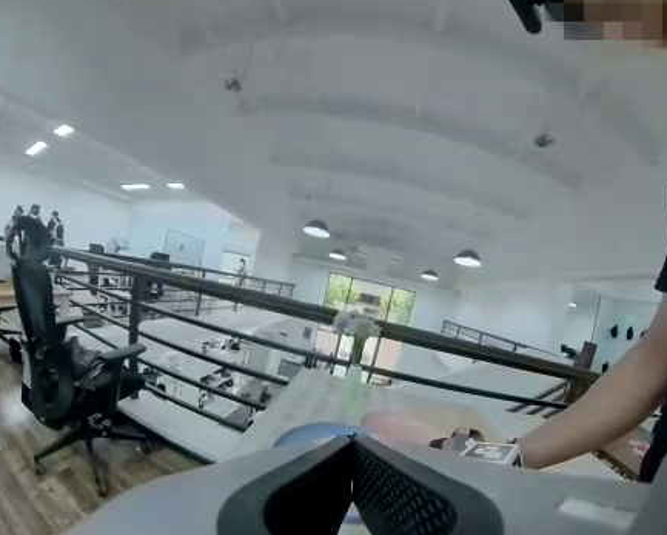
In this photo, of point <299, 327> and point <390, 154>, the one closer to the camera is point <390, 154>.
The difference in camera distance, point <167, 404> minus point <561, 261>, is -5.3 feet.
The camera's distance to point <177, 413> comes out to 4.0 feet.
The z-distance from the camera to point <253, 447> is 1.2 feet.
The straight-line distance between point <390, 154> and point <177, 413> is 13.4 feet.
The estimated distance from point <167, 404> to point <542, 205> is 17.6 feet.
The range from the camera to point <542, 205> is 10.1 feet.
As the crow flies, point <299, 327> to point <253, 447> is 23.0 feet.
